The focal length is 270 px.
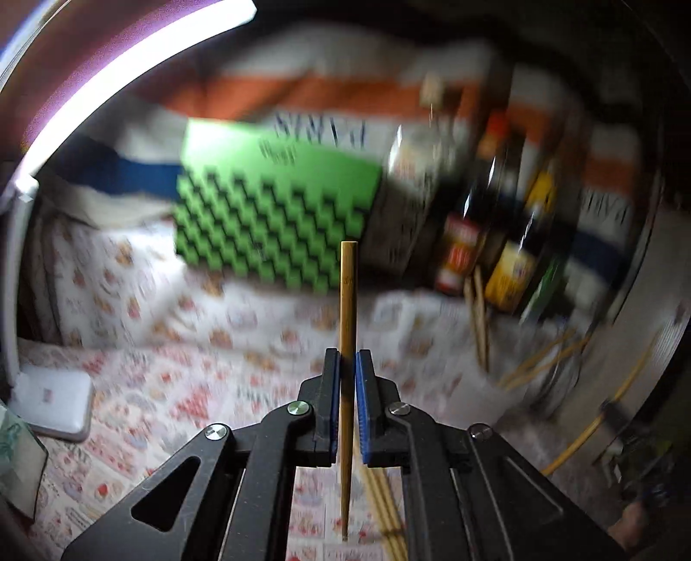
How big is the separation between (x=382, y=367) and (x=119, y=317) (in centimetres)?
37.7

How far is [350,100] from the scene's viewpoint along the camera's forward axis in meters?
0.28

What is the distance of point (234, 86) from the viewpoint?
0.21 meters

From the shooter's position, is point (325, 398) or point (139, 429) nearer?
point (325, 398)

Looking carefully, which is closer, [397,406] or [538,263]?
[397,406]

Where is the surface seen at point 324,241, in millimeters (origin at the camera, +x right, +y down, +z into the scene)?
(-17, -41, 234)

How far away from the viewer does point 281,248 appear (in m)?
0.23

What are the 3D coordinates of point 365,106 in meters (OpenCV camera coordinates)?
(0.029, -0.245, 0.297)

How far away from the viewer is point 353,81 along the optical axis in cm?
25.5

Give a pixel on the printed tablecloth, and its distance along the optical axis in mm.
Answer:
(143, 384), 230 mm

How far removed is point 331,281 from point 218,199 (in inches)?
5.13

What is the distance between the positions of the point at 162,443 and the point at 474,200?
0.44 meters

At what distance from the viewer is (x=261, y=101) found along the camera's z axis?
235 mm

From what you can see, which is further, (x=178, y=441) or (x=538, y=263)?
(x=538, y=263)

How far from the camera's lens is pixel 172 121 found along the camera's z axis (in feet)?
0.68

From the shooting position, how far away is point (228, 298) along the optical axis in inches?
10.84

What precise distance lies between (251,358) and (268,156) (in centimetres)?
24.1

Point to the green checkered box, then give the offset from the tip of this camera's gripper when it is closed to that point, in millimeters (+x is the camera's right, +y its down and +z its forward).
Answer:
(268, 216), offset (-65, -97, 87)

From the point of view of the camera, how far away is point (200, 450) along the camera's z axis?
58 mm
